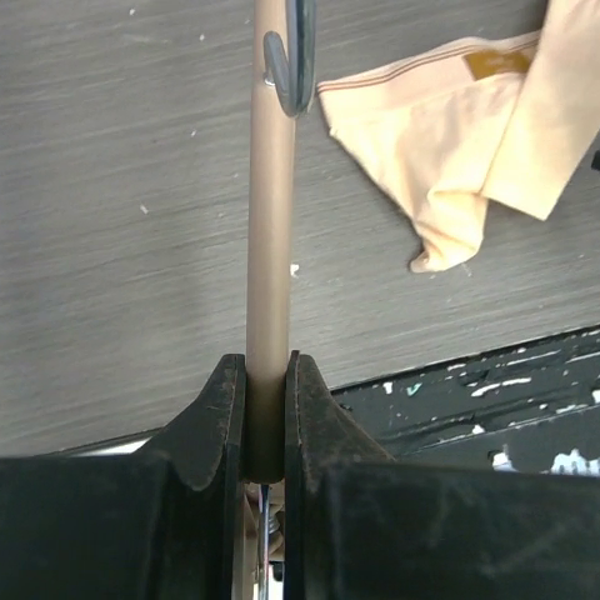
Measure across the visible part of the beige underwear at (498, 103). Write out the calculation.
True span: about 14.6 cm
Edge pixels: (474, 37), (539, 217)
Span in the image = sqrt((539 - 474)^2 + (217 - 37)^2) = 191 px
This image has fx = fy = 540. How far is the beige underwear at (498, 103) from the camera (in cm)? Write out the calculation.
Distance = focal length * true span / span in the image = 540 * 14.6 / 191 = 41.3 cm
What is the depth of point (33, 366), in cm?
41.7
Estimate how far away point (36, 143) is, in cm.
40.8
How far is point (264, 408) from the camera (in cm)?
10.2
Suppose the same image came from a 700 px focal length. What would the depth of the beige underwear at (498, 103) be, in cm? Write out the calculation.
Distance = focal length * true span / span in the image = 700 * 14.6 / 191 = 53.5 cm
